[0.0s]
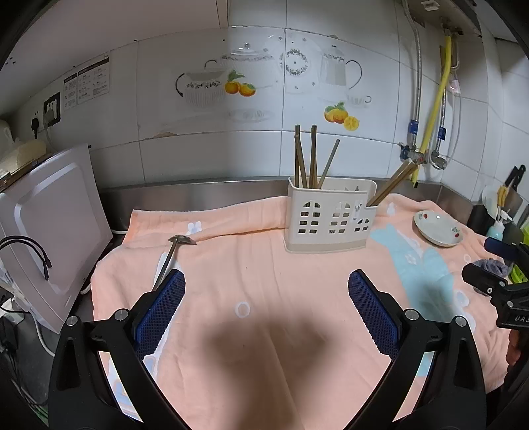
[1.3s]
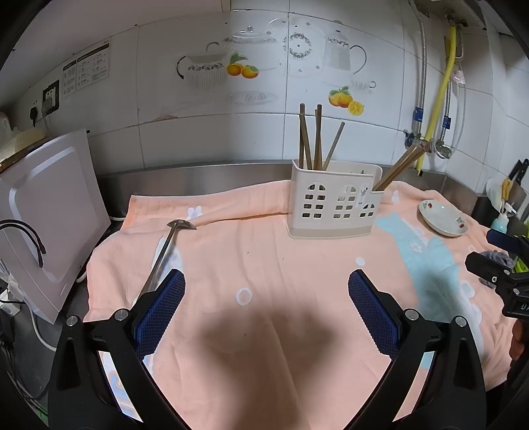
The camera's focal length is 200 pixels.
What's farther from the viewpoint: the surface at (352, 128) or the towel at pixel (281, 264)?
surface at (352, 128)
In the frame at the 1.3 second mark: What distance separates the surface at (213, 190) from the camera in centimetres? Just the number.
44.6
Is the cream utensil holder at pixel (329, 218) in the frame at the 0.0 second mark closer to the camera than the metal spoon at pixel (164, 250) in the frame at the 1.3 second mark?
no
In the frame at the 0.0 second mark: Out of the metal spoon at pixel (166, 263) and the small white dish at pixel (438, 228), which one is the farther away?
small white dish
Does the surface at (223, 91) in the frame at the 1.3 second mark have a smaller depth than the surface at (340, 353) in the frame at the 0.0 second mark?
no
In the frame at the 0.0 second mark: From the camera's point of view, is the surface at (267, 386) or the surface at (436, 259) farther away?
surface at (436, 259)
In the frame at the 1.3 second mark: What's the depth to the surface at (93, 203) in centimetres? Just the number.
31.5
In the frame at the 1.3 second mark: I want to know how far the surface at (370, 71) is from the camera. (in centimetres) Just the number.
35.9
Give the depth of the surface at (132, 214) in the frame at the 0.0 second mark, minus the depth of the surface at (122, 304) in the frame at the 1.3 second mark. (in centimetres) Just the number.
19.5
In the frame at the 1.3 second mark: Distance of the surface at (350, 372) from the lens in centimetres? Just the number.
17.4
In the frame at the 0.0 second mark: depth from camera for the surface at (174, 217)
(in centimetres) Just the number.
45.0
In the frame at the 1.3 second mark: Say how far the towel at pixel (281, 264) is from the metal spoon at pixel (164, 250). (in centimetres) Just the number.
20.2
